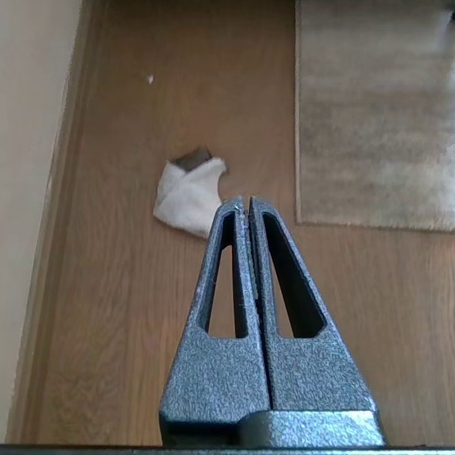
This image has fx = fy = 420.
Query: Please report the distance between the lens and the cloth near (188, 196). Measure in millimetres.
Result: That's 690 millimetres.
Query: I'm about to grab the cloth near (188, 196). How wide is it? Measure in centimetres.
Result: Close to 10.6 centimetres.
